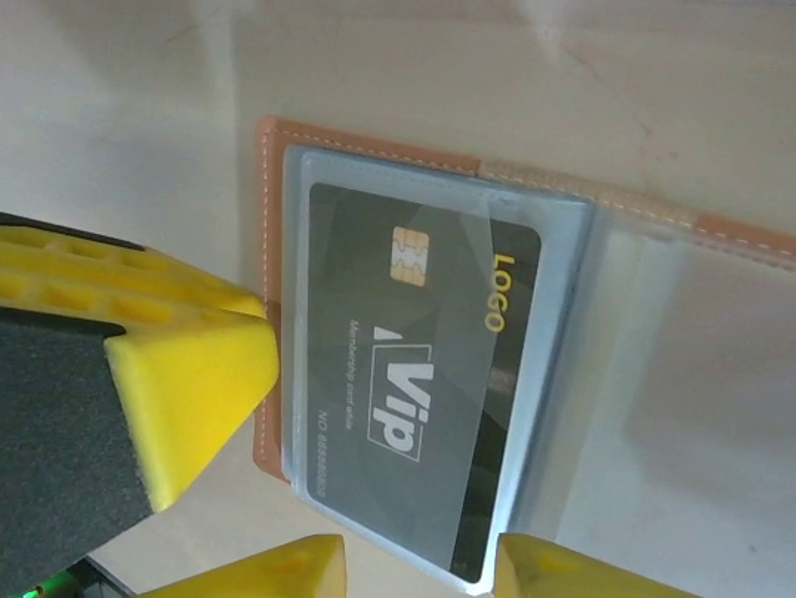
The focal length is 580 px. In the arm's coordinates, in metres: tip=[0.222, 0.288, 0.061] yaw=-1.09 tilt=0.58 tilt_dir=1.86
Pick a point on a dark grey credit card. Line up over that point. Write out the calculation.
Dark grey credit card: pixel (416, 385)
Spot straight below the gripper: (507, 470)
Error right in the image ≈ -0.022 m
Error up in the image ≈ 0.014 m
Image right, in the arm's axes = (cos(yaw), sin(yaw)) = (cos(-1.09), sin(-1.09)) = (0.462, -0.887)
Image up, in the arm's axes = (-sin(yaw), cos(yaw)) = (0.887, 0.462)
Move = error right * image right + error up * image up = -0.022 * (0.462, -0.887) + 0.014 * (0.887, 0.462) = (0.002, 0.026) m
Goal = tip + move = (0.222, 0.288) + (0.002, 0.026) = (0.224, 0.314) m
Length of the move = sqrt(0.002^2 + 0.026^2) = 0.026 m
Lined up before the move (within 0.02 m)? 0.026 >= 0.02, so no
